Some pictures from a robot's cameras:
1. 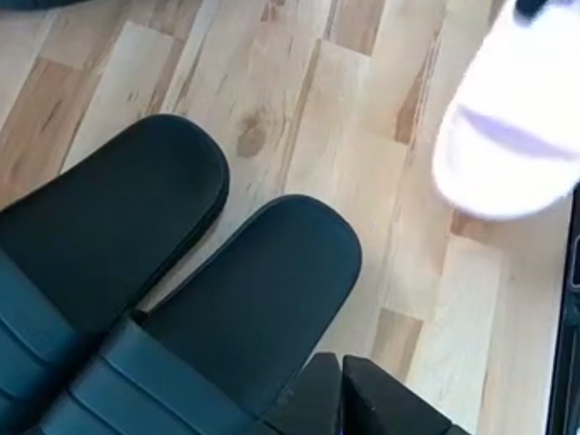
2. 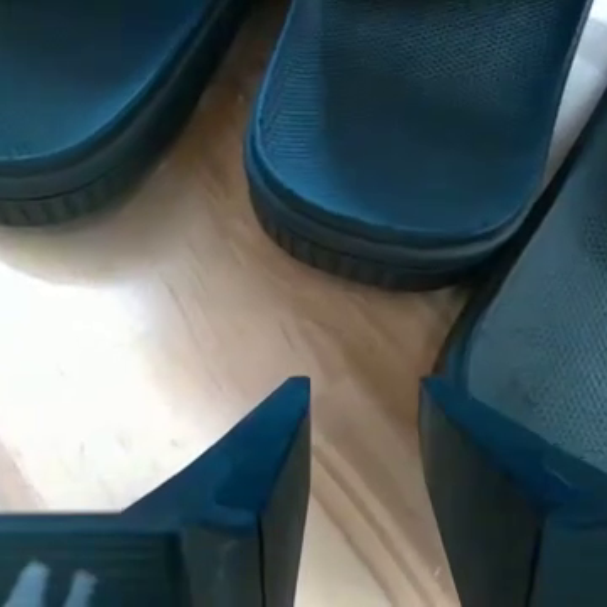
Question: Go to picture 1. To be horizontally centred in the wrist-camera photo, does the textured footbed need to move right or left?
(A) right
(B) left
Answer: A

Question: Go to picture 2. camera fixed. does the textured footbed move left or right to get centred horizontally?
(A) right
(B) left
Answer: B

